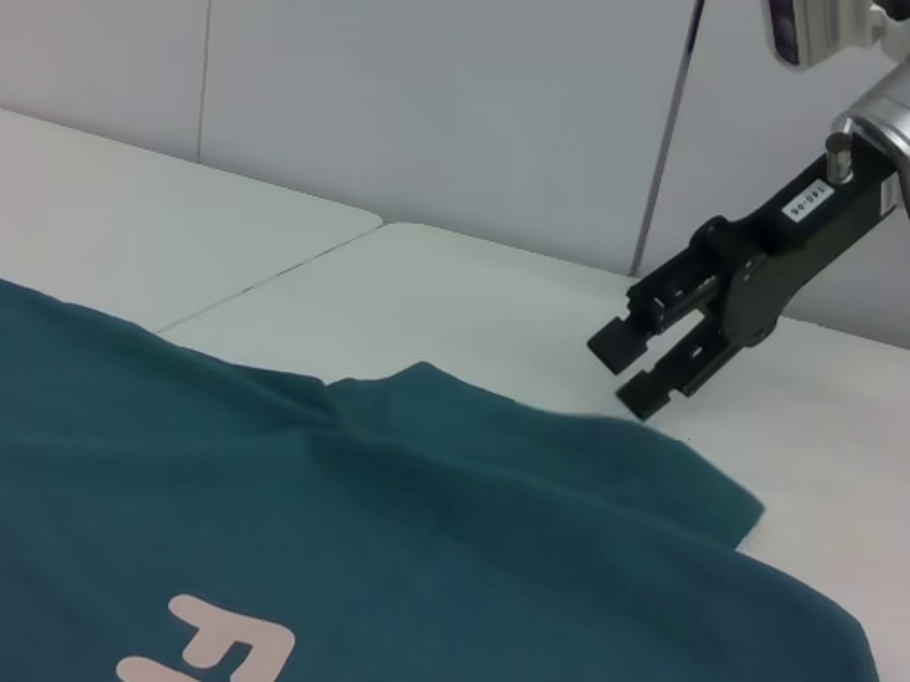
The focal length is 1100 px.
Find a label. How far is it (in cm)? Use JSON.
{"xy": [820, 192], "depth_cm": 52.0}
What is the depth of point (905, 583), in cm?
46.7
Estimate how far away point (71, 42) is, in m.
0.991
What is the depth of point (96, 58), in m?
0.983
